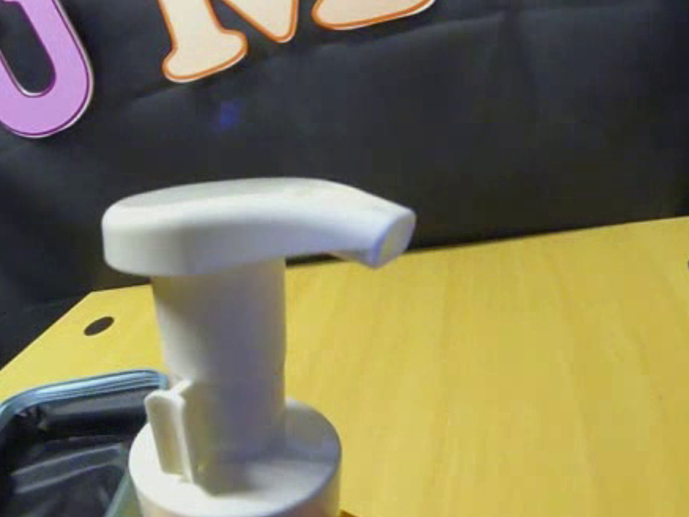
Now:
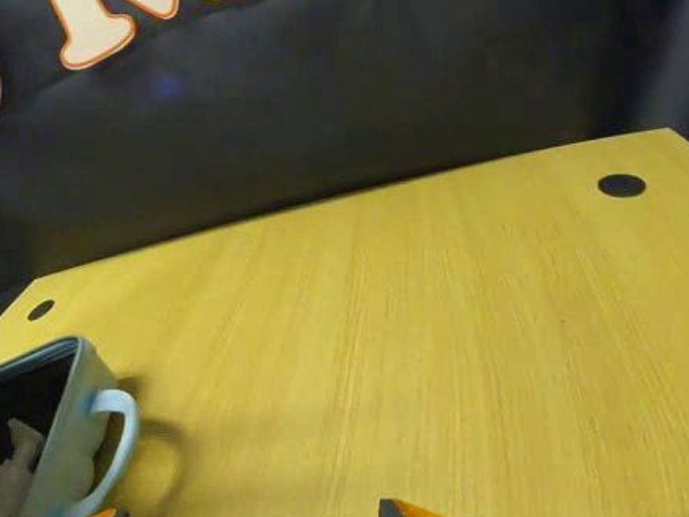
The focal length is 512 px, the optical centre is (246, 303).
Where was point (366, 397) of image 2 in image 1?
[464, 464]
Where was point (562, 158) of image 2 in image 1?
[653, 233]
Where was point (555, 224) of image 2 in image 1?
[649, 300]
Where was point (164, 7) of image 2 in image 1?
[281, 29]
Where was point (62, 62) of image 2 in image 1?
[164, 72]
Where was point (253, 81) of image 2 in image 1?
[361, 118]
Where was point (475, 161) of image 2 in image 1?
[568, 226]
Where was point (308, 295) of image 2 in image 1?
[399, 348]
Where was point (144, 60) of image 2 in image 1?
[250, 82]
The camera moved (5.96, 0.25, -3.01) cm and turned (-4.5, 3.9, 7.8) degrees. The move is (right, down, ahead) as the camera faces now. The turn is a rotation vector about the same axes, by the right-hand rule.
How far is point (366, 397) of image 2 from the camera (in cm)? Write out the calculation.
Match in image 1: (464, 464)
Lens distortion: too large to triangulate
Depth by eye ≈ 39.3 cm
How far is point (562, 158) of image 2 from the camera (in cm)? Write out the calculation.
Match in image 1: (653, 233)
Lens distortion: too large to triangulate
Depth by eye ≈ 58.6 cm
